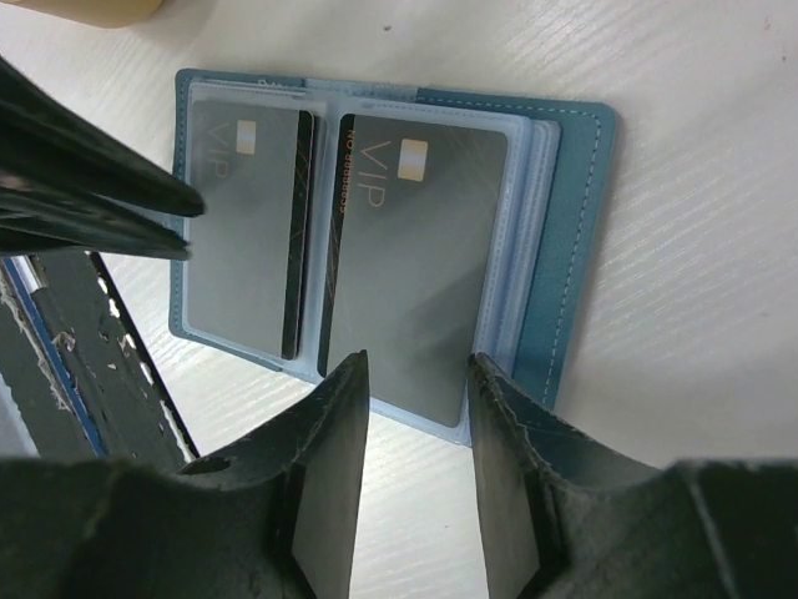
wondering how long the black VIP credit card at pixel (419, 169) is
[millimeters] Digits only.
85
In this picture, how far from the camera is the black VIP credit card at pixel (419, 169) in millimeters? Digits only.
154
